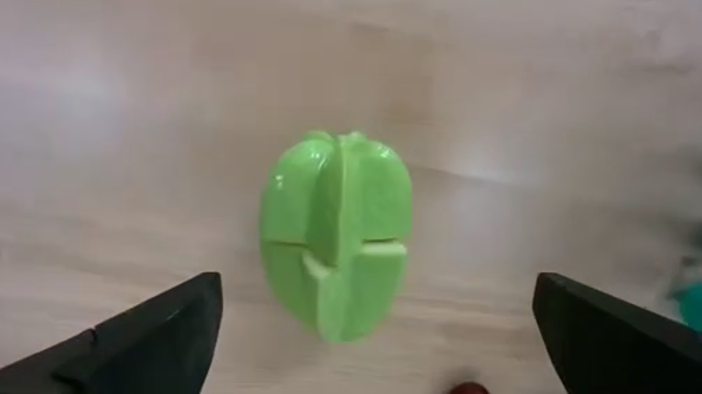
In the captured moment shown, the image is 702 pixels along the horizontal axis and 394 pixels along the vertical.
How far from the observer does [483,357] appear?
0.651 feet

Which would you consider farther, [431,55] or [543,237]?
[543,237]

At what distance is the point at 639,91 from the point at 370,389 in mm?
165

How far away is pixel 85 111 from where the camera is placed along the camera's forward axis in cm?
15.9

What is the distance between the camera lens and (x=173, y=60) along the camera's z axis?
157 millimetres

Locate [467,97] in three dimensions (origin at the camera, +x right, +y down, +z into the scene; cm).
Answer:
(4.3, -3.7, 16.8)

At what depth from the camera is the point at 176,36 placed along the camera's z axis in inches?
6.12

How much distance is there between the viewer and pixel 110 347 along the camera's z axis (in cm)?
6.6

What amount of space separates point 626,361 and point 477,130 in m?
0.109

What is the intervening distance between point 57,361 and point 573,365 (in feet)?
0.307

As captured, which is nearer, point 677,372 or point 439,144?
point 677,372

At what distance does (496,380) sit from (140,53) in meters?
0.200

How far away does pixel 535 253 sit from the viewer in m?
0.187

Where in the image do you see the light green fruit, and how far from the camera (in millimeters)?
(334,232), 135 millimeters

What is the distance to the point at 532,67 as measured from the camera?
167 millimetres

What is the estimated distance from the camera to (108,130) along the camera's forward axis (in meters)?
0.161

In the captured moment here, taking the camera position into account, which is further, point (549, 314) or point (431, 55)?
point (431, 55)

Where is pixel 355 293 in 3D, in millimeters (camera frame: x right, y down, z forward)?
(1, 32, 145)
